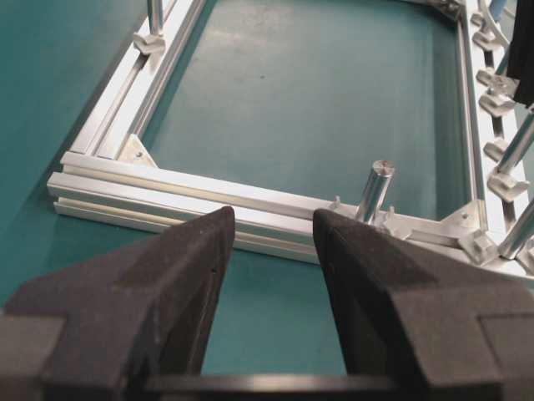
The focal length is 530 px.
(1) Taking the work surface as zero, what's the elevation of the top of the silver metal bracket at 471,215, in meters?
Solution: 0.020
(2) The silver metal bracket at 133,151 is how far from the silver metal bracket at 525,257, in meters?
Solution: 0.262
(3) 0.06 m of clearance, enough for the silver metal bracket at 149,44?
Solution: yes
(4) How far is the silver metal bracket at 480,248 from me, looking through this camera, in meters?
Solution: 0.325
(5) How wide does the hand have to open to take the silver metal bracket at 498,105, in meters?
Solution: 0.022
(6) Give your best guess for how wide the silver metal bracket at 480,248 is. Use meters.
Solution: 0.017
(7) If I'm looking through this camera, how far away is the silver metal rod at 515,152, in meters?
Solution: 0.354
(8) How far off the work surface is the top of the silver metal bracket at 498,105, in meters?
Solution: 0.032
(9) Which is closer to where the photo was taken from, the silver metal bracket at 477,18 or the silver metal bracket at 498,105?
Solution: silver metal bracket at 498,105
